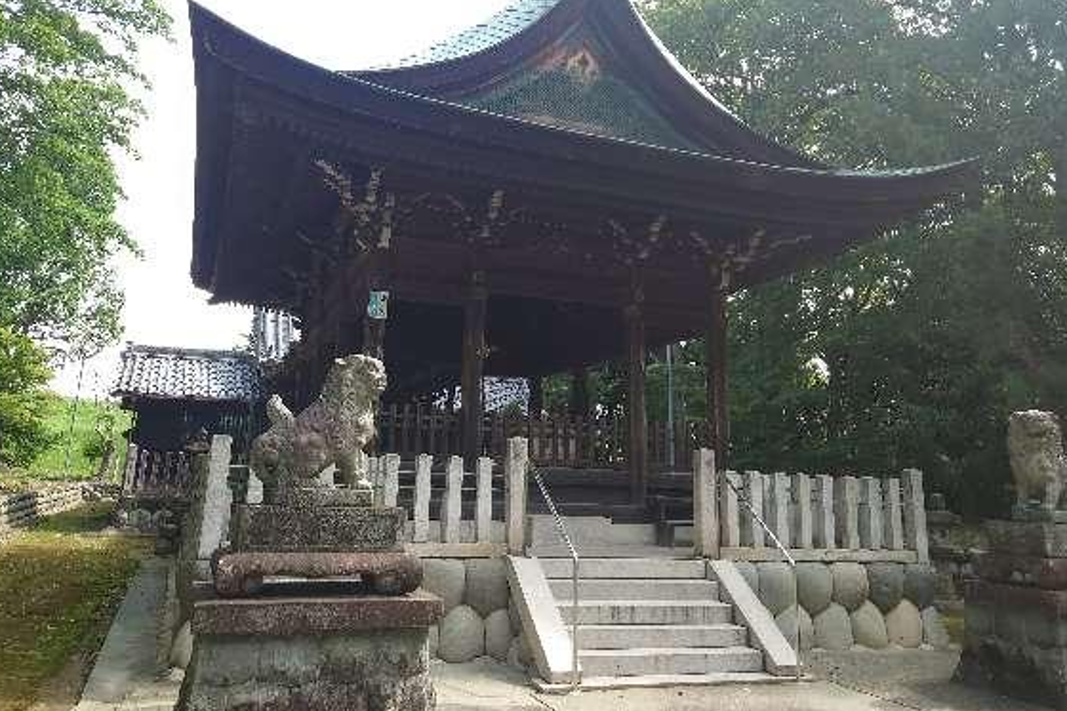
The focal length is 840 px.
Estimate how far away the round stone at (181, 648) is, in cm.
643.8
